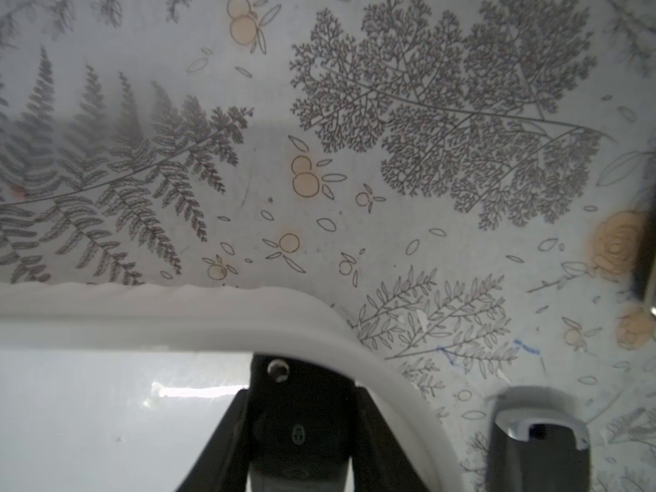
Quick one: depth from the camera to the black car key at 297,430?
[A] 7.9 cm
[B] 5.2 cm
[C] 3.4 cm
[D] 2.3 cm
A

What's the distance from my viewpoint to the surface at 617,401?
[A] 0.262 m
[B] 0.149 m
B

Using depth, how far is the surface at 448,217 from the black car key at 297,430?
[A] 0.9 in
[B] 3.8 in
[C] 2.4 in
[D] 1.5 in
B

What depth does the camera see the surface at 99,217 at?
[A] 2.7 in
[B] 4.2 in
B

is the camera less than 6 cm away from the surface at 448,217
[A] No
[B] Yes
A

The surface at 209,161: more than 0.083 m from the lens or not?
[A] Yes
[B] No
A

